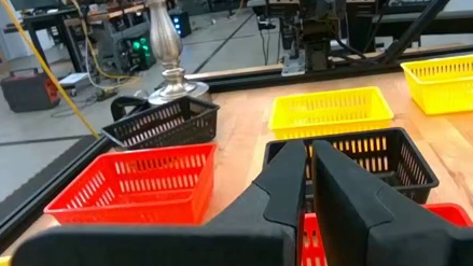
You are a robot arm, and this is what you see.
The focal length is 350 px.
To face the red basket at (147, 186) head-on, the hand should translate 17cm left and 19cm down.
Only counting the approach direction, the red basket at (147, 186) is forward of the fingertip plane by 27cm.
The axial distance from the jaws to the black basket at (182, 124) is 37cm.
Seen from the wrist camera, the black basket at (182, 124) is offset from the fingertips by 14cm left.
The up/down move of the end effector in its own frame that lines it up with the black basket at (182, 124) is 15cm down.
